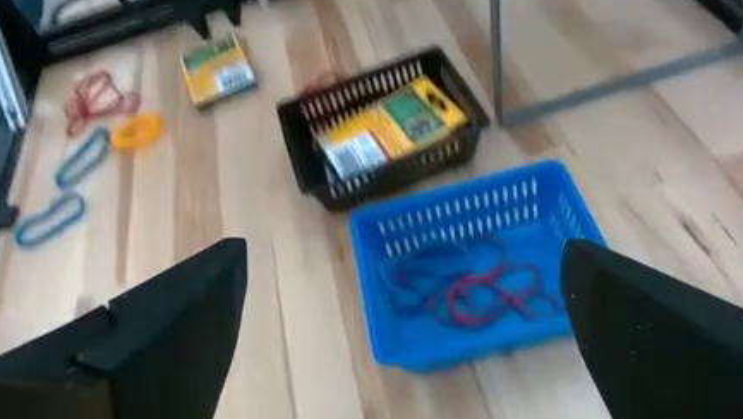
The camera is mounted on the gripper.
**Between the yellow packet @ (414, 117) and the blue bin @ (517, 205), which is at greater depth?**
yellow packet

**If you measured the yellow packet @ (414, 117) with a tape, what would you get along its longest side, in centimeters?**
12

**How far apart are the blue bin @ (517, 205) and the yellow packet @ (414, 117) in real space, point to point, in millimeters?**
119

